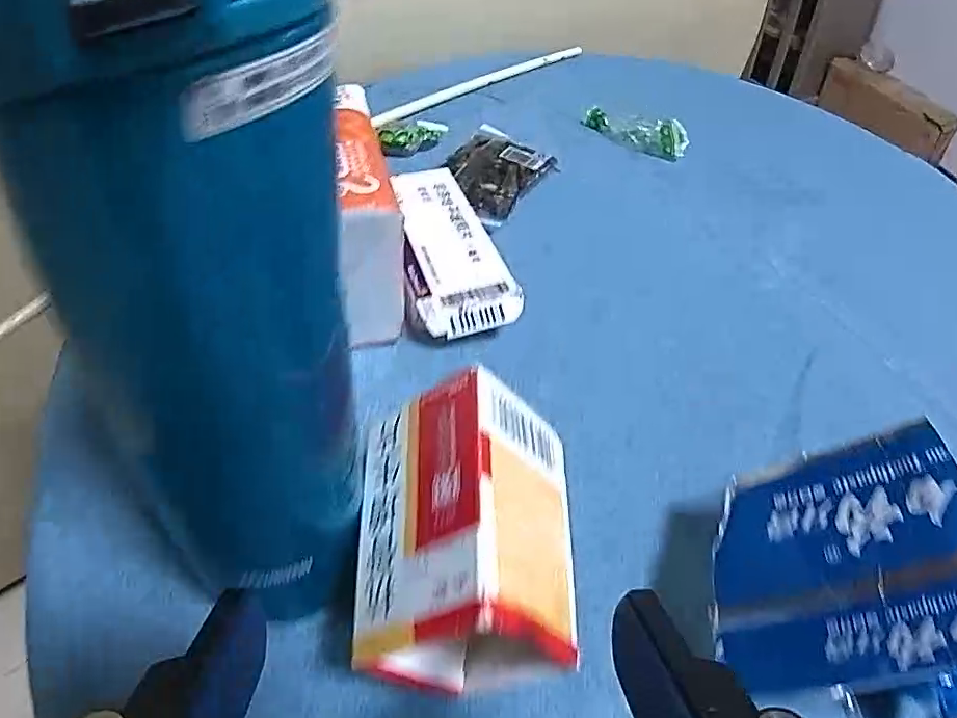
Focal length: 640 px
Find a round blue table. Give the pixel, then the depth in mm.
(748, 307), 313 mm
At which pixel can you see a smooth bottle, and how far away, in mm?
(187, 223), 88 mm
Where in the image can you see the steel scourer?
can't see any steel scourer
